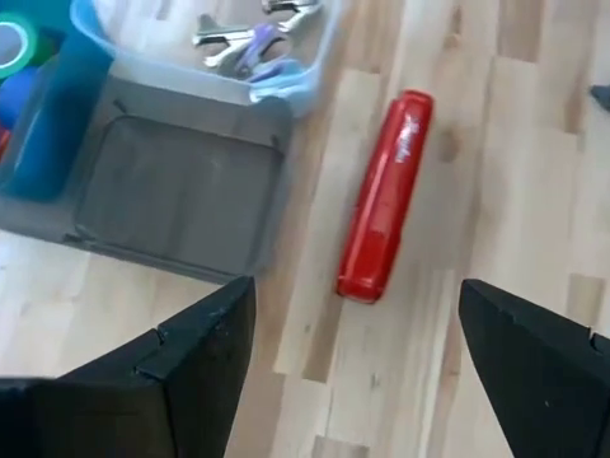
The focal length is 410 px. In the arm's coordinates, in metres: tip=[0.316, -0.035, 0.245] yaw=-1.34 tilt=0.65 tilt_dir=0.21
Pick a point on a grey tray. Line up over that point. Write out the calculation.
Grey tray: pixel (173, 191)
Where the gripper would land: (330, 342)
Error right in the picture: about -0.139 m
Error up in the picture: about 0.128 m
Picture right, in the arm's axes = (cos(yaw), sin(yaw)) = (cos(-1.34), sin(-1.34)) = (0.229, -0.973)
Picture up, in the arm's axes = (-sin(yaw), cos(yaw)) = (0.973, 0.229)
Move = error right * picture right + error up * picture up = -0.139 * (0.229, -0.973) + 0.128 * (0.973, 0.229) = (0.093, 0.165) m
Target = tip + move = (0.316, -0.035) + (0.093, 0.165) = (0.409, 0.130) m
Distance to move = sqrt(0.093^2 + 0.165^2) = 0.189 m
Lined up before the move (within 0.02 m)? 0.189 >= 0.02, so no
